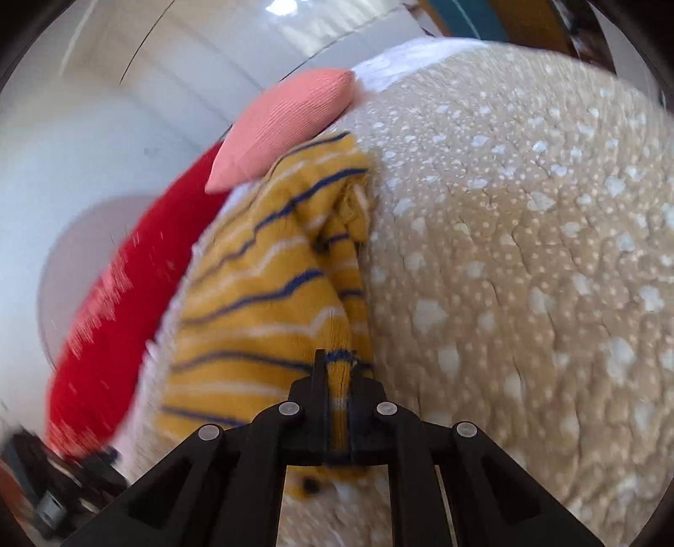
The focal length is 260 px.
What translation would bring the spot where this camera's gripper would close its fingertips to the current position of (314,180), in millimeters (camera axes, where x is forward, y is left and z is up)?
(15, 12, 102)

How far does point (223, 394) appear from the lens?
0.392 ft

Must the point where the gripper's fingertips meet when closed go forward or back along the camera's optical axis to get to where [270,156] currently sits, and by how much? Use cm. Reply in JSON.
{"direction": "forward", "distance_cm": 39.0}

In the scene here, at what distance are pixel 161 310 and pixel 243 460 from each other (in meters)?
0.673

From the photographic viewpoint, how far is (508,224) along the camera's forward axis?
0.276ft

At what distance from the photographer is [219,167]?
1.727 ft

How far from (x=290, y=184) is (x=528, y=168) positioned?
13.2cm

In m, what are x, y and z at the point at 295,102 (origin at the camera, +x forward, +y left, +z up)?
(0.408, 0.073, 0.370)

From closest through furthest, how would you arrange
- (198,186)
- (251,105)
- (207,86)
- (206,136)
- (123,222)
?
(251,105), (198,186), (123,222), (207,86), (206,136)

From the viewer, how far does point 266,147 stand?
49.6 centimetres

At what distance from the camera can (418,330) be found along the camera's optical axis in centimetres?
9.3

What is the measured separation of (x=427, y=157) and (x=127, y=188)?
197.8 centimetres

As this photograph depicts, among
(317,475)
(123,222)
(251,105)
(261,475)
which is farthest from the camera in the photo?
(123,222)

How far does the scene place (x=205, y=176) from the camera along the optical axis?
30.15 inches

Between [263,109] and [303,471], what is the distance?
57.7cm

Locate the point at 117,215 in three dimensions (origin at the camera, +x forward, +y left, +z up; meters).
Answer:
(1.164, 1.363, 0.471)

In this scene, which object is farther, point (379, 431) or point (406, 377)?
point (406, 377)

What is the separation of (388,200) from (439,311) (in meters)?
0.084

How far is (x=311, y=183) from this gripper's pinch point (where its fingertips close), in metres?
0.102

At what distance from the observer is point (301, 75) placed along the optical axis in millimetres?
369

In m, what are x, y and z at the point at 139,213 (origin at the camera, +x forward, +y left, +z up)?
(1.293, 1.271, 0.499)

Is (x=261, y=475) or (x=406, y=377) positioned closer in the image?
(x=261, y=475)

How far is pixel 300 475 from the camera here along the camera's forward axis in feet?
0.276

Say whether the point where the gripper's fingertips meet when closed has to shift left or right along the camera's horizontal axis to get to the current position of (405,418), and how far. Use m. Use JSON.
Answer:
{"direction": "right", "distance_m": 0.019}

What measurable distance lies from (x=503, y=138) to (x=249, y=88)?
2205 millimetres

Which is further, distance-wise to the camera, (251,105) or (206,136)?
(206,136)

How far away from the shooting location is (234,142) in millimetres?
483
